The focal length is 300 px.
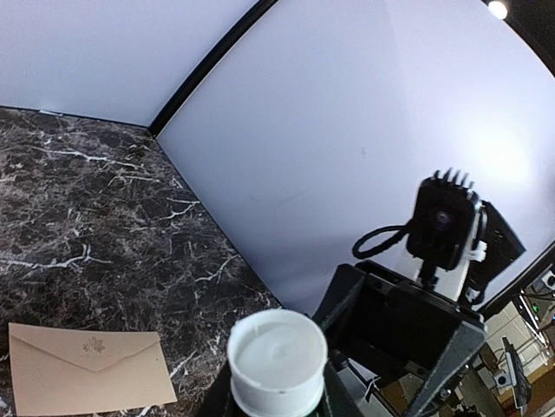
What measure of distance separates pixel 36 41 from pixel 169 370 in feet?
2.083

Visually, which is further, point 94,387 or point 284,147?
point 284,147

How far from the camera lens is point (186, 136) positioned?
2.841ft

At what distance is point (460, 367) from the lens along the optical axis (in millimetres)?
117

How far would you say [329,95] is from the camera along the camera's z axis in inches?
27.49

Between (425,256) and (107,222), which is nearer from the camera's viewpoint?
(425,256)

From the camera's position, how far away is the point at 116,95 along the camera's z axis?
0.673m

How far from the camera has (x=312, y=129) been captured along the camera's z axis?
0.724 meters

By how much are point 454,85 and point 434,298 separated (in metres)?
0.640

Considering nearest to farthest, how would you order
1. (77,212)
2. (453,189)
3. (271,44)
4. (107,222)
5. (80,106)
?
(453,189), (77,212), (107,222), (80,106), (271,44)

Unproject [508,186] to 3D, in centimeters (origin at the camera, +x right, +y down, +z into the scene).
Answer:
(56.9, -5.5, 55.2)

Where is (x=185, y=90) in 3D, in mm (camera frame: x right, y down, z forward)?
(-260, -362, 835)

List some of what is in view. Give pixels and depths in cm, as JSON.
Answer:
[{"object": "glue stick", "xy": [277, 353], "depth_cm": 5.9}, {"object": "marble table", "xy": [104, 200], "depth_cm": 50.5}, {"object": "envelope", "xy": [87, 369], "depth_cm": 27.6}]

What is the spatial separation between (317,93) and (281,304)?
54.6cm

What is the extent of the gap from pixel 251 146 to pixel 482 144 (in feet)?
1.947

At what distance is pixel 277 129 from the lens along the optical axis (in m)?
0.757

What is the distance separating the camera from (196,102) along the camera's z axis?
0.847m

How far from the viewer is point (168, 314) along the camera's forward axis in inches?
17.52
